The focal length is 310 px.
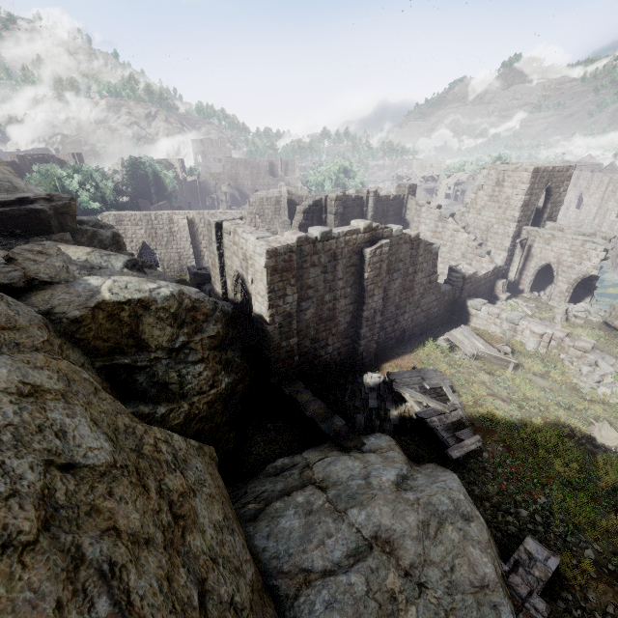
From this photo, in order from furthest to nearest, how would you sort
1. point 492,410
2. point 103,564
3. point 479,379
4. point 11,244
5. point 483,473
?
point 479,379 > point 492,410 > point 11,244 > point 483,473 > point 103,564

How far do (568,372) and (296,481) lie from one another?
592 inches

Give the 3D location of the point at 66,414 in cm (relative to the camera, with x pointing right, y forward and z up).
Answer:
(-362, 461, -158)

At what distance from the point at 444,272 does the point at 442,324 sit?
7546 mm

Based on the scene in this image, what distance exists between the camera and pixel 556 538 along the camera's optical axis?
875 centimetres

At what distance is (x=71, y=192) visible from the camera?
33.0 meters

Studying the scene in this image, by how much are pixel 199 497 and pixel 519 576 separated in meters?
7.65

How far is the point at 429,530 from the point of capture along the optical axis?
7.45 meters

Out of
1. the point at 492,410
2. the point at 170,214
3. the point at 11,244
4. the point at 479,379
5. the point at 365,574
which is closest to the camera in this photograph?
the point at 365,574

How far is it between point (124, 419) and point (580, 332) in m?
24.1

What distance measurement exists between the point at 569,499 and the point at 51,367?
13720mm

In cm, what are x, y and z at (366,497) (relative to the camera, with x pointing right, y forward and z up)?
(155, 831, -508)

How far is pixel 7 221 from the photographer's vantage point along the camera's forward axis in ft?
40.2

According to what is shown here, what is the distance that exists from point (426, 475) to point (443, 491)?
98cm

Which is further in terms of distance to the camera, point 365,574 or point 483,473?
point 483,473

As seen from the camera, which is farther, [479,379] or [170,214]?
[170,214]

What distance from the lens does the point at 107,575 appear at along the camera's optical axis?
3525mm

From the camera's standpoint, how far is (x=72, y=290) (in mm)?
8133

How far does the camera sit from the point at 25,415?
406cm

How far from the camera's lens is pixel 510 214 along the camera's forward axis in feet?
83.7

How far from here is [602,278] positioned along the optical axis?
39.1 meters

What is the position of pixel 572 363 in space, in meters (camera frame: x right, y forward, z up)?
(13.69, 16.08, -2.84)

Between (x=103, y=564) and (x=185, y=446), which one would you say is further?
(x=185, y=446)
